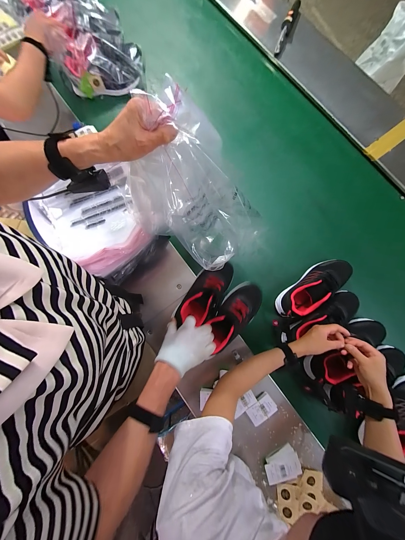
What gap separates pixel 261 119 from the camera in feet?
2.52

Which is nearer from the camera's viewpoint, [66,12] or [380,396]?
[380,396]

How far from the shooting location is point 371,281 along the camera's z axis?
665 mm

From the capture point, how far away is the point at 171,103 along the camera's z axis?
27.3 cm

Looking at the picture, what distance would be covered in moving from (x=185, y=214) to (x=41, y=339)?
1.135 feet

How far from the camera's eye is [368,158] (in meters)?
0.72

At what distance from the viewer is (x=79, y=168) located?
0.32 m

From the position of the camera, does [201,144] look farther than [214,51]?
No

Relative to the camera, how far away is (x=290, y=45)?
2.555 feet

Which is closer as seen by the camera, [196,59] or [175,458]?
[175,458]

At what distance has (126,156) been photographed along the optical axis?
303mm

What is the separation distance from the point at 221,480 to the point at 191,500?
6.3cm

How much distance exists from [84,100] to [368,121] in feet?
3.59

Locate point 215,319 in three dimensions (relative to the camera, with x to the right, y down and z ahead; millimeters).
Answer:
(30, 117, 477)

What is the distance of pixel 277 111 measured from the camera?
0.76 meters

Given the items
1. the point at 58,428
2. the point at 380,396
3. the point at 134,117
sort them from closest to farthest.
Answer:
the point at 58,428, the point at 134,117, the point at 380,396

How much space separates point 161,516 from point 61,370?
0.29m

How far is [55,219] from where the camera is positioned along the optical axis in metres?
0.60

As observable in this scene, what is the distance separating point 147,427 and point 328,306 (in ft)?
1.81

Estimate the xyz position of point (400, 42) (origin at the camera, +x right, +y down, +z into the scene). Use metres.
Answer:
(1.015, -1.171, 1.037)

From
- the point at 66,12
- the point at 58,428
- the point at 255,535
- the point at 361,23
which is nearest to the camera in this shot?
the point at 58,428

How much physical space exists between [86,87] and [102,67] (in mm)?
92

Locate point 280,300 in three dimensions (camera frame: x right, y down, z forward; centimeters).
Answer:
(24.6, 9.6, 63.2)
